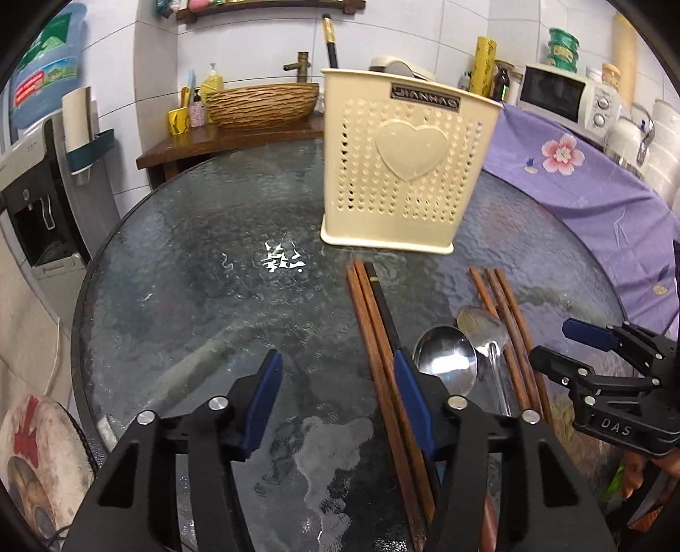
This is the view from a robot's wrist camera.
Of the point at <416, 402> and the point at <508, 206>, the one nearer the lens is the point at <416, 402>.
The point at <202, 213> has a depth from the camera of 28.6 cm.
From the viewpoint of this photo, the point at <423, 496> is 9.4 cm away.
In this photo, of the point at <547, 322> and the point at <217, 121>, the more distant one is the point at <217, 121>.
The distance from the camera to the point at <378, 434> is 12.7 cm.
